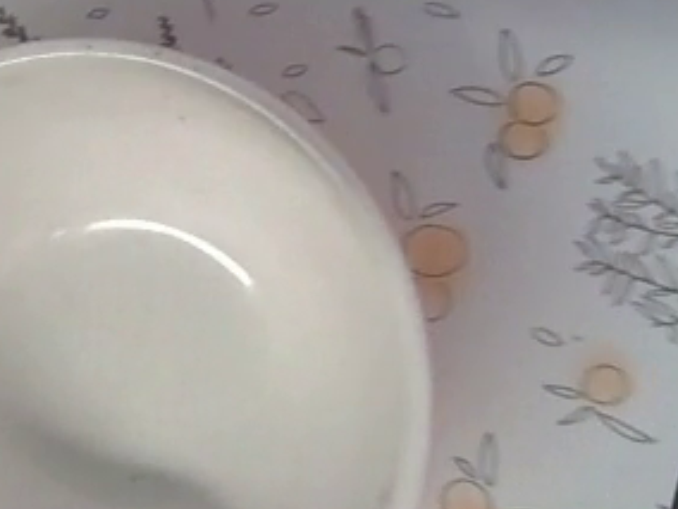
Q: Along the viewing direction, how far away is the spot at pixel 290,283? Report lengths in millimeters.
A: 197 millimeters.
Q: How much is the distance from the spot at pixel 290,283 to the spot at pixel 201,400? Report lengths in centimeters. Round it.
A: 3 centimeters.
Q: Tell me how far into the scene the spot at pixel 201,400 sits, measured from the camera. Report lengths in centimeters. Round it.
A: 21 centimeters.
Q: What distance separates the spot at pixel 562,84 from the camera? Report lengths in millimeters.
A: 221 millimeters.
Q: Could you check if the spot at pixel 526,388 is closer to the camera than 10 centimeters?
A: No.
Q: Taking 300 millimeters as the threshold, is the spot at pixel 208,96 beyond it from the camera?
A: No.
